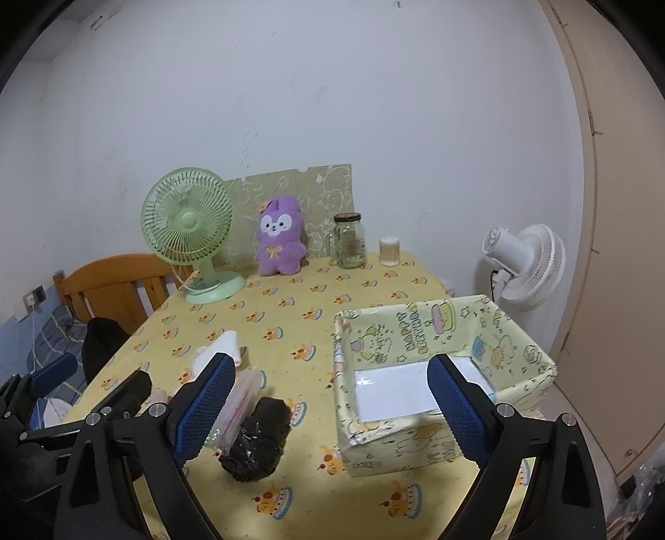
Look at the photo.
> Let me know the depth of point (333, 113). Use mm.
616 millimeters
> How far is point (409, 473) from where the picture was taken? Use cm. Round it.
19 centimeters
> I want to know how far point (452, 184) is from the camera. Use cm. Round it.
70 centimeters
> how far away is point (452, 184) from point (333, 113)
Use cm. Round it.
42 centimeters
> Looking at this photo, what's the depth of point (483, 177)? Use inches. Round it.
27 inches
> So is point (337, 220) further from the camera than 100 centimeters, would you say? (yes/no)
no
